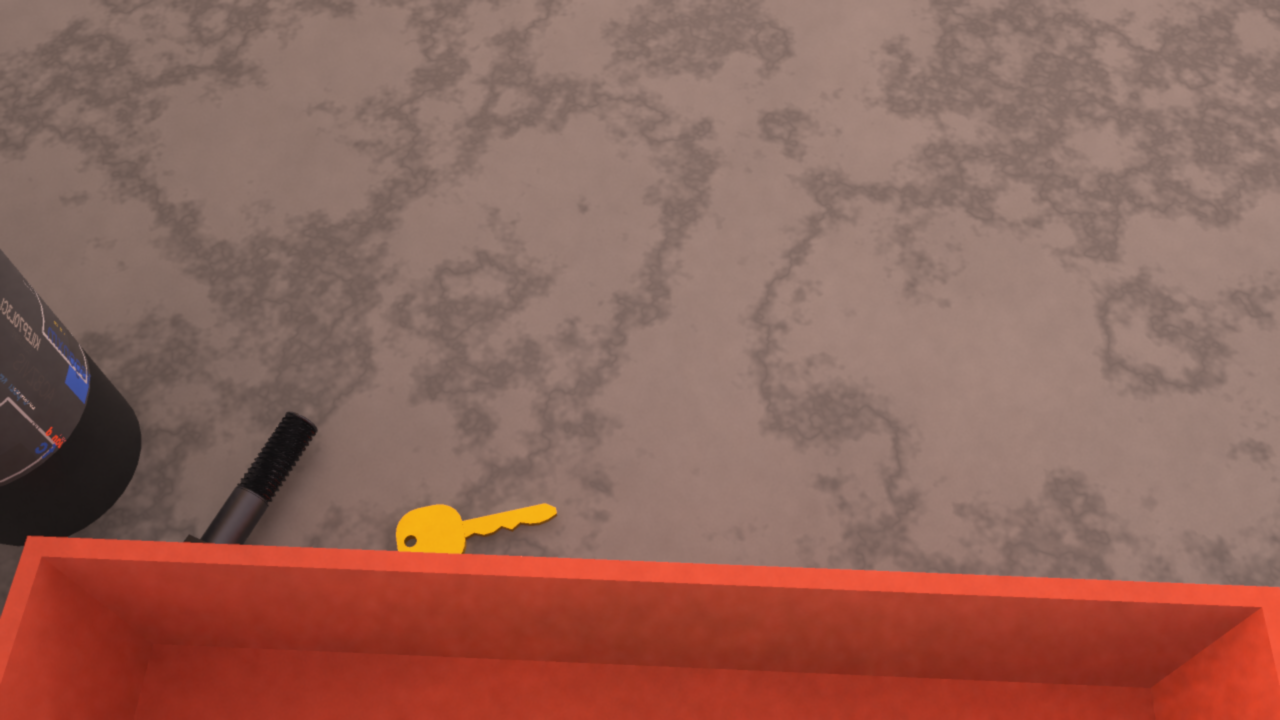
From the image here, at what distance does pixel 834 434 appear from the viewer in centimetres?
38.0

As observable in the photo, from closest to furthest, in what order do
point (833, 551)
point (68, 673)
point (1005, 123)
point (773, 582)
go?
1. point (773, 582)
2. point (68, 673)
3. point (833, 551)
4. point (1005, 123)

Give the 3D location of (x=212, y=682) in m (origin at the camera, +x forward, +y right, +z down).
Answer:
(0.339, -0.124, 0.094)

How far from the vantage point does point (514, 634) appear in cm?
32.0

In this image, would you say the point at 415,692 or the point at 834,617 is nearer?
the point at 834,617

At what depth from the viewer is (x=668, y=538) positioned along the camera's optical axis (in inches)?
14.28

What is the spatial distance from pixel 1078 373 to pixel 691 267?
5.33 inches

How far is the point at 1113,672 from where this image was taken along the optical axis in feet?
1.059

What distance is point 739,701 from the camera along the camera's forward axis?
33.4cm

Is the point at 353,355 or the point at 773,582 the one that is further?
the point at 353,355

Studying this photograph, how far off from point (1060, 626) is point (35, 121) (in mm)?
408

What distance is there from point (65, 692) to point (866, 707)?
0.701ft

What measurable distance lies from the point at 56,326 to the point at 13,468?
0.041 m

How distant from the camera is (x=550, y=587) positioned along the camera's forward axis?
0.285 metres

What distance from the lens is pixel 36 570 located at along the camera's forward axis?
0.281 meters

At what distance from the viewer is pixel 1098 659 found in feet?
1.028

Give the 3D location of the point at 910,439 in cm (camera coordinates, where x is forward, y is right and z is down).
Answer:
(37.8, 8.8, 2.6)
